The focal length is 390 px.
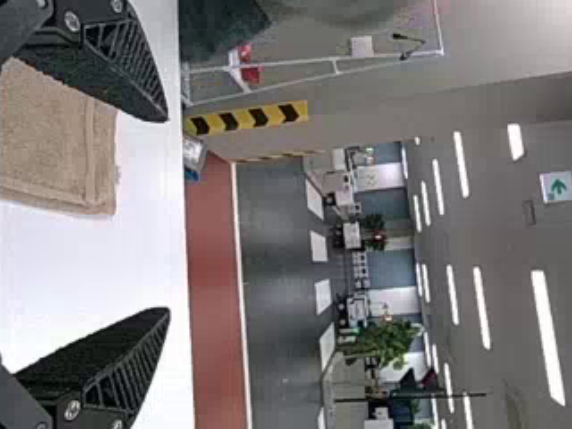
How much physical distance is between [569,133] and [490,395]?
15.763ft

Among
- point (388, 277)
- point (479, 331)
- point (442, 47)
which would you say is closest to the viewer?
point (442, 47)

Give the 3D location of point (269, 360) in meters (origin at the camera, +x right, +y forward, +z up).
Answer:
(-0.158, 3.794, -1.414)

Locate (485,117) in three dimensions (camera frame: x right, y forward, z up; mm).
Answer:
(1362, 2531, 667)

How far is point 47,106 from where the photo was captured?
1.322ft

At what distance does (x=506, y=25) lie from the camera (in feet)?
6.76

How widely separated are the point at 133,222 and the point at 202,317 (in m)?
2.24

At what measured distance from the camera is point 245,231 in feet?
11.72

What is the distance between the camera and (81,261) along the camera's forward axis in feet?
1.44

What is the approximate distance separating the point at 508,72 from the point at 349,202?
24.312 ft

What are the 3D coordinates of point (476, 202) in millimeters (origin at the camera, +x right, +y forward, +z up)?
(2897, 5662, 178)

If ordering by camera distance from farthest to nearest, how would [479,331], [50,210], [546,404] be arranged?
[479,331], [546,404], [50,210]

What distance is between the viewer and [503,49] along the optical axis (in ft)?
6.73

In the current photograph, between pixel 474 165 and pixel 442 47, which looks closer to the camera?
pixel 442 47

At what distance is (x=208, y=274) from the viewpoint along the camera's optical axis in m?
2.77

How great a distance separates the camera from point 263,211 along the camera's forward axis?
13.749 feet

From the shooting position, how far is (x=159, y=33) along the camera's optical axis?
0.65 metres

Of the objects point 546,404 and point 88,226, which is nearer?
point 88,226

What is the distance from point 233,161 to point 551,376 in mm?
3601

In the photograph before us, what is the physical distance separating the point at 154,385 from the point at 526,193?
4.16m

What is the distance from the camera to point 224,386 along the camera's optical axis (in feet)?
9.27

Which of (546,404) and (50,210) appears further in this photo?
(546,404)

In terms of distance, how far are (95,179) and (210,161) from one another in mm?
2583
